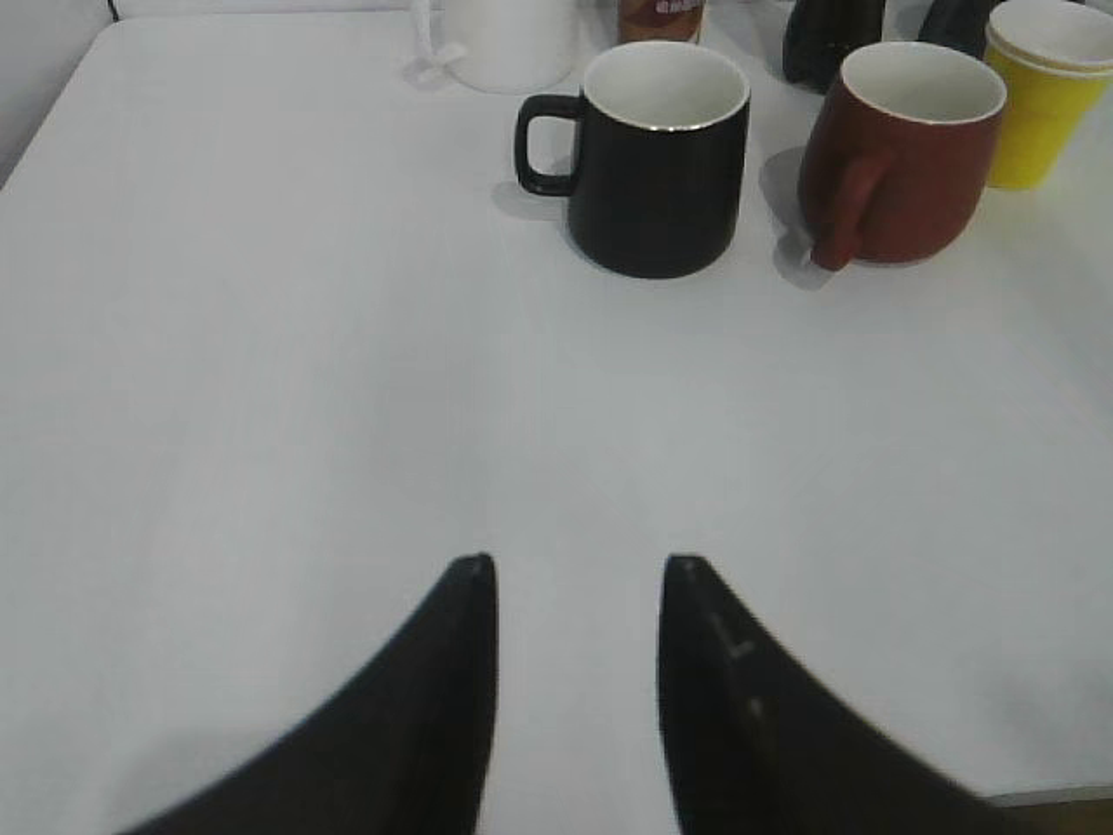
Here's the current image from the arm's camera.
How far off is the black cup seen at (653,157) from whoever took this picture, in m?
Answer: 0.386
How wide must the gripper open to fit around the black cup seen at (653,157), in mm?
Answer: 114
